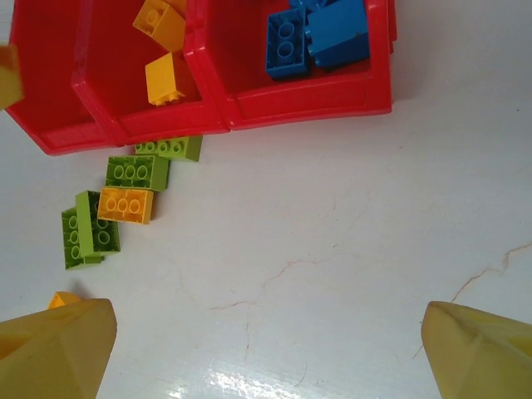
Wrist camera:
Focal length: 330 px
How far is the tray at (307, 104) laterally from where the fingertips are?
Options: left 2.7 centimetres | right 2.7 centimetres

right 2.7 centimetres

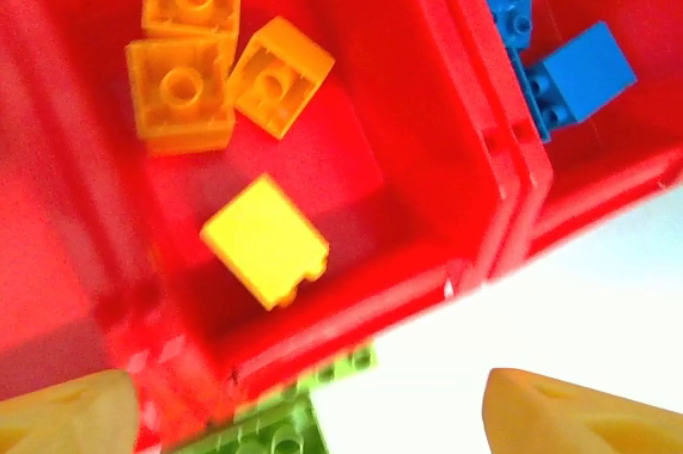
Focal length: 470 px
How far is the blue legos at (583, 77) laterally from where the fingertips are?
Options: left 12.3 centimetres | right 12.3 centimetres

right 12.3 centimetres

